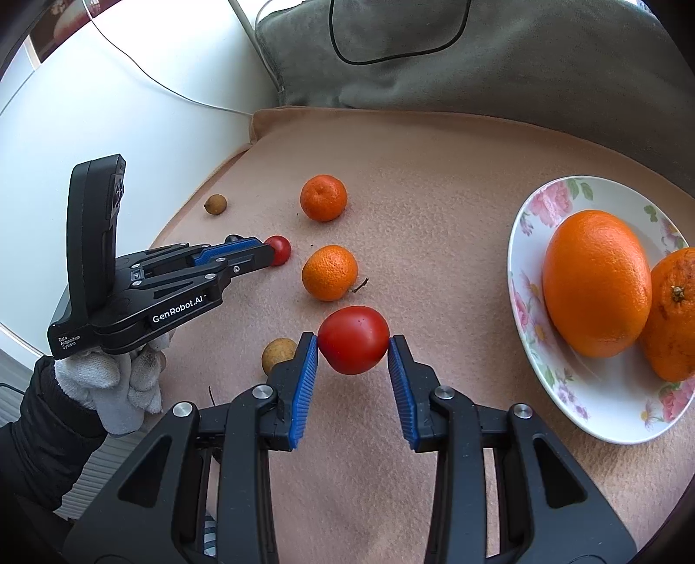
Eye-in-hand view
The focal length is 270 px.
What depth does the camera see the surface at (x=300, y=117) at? 36.6 centimeters
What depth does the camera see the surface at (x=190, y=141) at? 32.5 centimeters
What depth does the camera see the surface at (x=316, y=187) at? 21.8 centimeters
